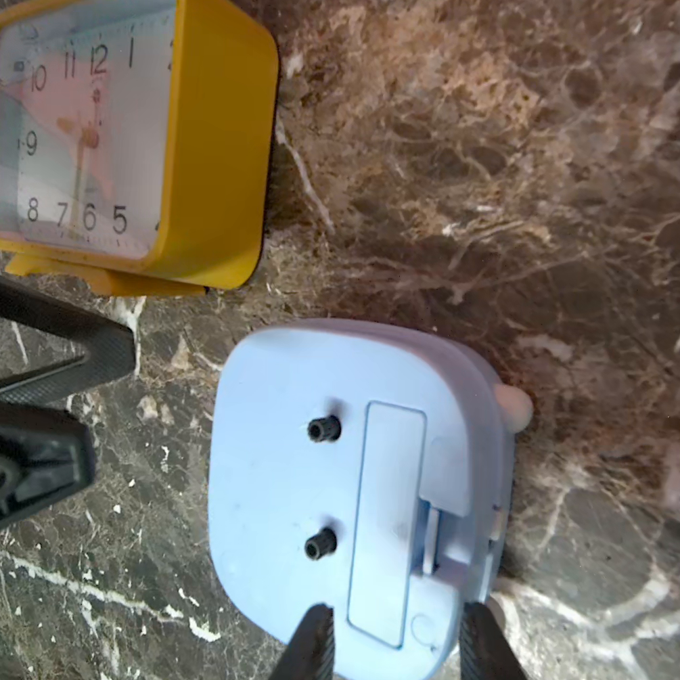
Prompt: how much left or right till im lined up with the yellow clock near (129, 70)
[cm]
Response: It's 10.5cm to the left.

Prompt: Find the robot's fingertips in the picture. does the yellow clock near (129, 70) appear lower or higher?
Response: In the picture, the yellow clock near (129, 70) appears higher than the robot's fingertips.

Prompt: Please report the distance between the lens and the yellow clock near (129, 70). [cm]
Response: Around 17.8cm.

